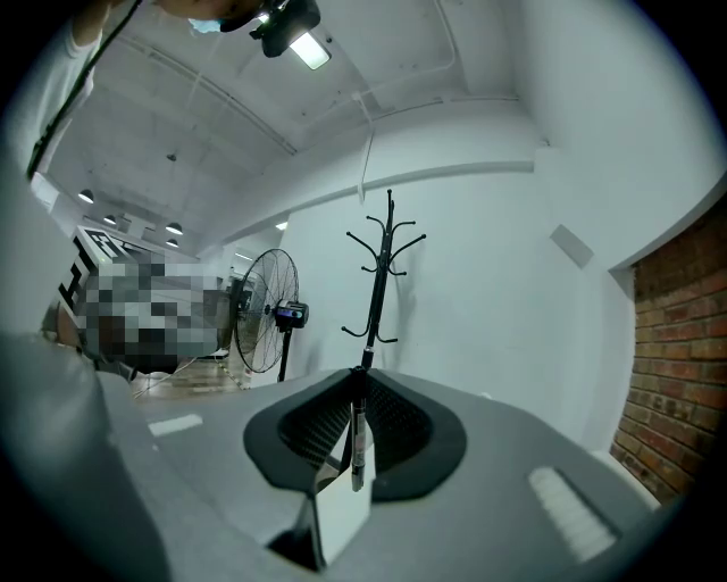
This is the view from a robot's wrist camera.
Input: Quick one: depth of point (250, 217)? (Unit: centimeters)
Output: 250.7 centimeters
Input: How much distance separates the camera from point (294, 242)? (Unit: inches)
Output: 64.4 inches
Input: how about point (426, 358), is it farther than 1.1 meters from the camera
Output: No
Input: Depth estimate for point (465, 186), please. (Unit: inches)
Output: 35.4 inches
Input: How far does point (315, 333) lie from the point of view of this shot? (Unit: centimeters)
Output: 118.7 centimeters
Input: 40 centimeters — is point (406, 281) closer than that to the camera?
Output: No
